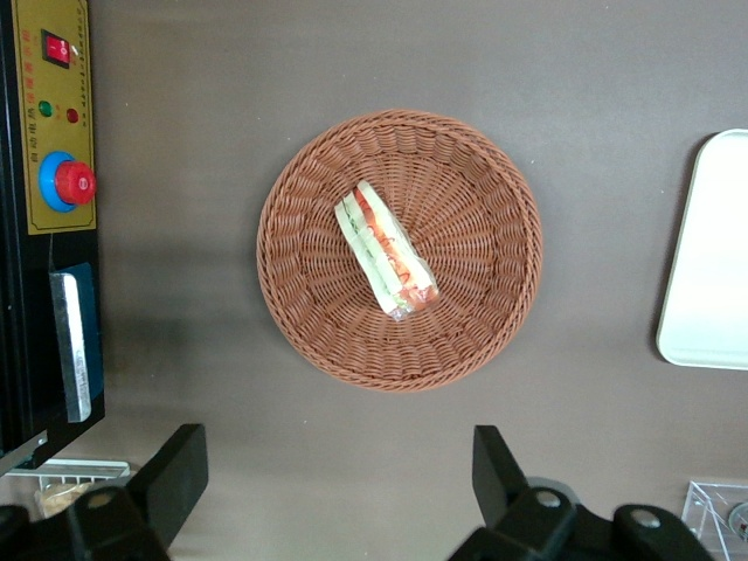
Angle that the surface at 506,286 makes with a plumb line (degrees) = 36°
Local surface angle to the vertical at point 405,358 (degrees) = 42°
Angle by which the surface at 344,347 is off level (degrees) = 45°
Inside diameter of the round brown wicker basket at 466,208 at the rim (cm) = 28 centimetres
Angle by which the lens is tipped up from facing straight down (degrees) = 12°
